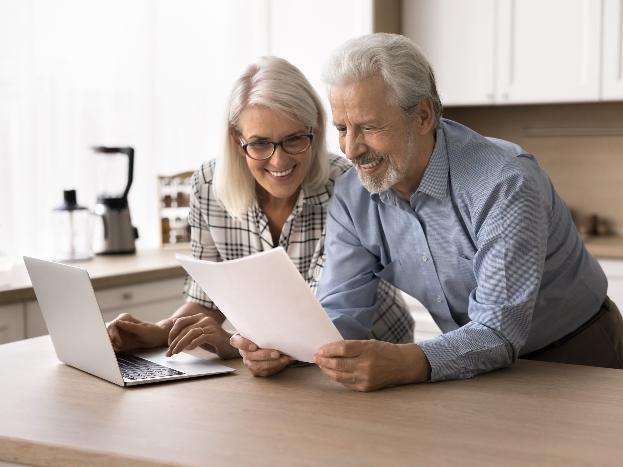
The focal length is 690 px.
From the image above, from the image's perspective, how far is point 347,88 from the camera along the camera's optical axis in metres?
1.30

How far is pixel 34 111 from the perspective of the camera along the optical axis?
2790mm

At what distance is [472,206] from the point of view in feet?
4.22

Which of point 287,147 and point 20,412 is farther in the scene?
point 287,147

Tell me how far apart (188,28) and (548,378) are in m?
2.82

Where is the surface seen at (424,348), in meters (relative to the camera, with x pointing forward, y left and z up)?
(1.16, -0.19, -0.19)

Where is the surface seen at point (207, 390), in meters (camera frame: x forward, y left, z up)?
(1.15, 0.17, -0.26)

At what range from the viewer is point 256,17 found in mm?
3590

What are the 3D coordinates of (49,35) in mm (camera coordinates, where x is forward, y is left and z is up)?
(2817, 1076, 813)

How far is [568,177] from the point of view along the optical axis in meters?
3.50

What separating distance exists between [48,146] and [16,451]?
213cm

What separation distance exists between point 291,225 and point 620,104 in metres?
2.32

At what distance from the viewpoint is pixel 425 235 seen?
1.38m

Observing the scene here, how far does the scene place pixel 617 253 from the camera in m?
2.87

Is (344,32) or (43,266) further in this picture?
(344,32)

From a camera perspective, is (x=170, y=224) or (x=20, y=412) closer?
(x=20, y=412)

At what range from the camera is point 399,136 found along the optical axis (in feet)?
4.39

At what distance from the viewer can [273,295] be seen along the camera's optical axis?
42.7 inches

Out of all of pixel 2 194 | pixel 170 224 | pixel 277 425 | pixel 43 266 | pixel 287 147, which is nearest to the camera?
pixel 277 425

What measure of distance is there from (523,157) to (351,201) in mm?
364

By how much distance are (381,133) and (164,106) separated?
2.28 metres

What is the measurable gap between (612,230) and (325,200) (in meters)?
2.26

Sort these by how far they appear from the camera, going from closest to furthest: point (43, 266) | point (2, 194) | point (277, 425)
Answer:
point (277, 425) → point (43, 266) → point (2, 194)
